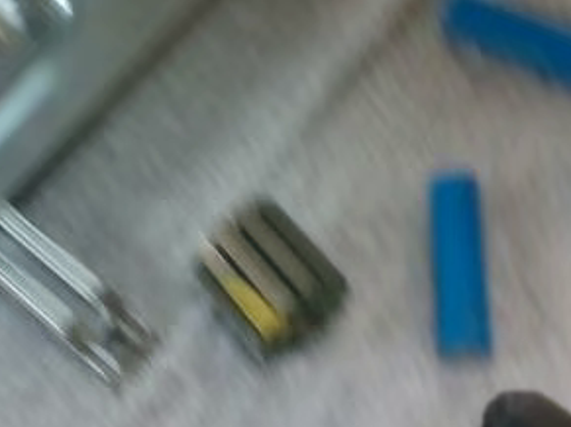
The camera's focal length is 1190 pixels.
What is the real-world size of the blue cylinder located at (x=460, y=273) at its longest? Report lengths in cm. Number only. 6.6
Before I do anything, I need to know how wide the blue cylinder located at (x=460, y=273) is. Report lengths in cm. Number only. 1.6
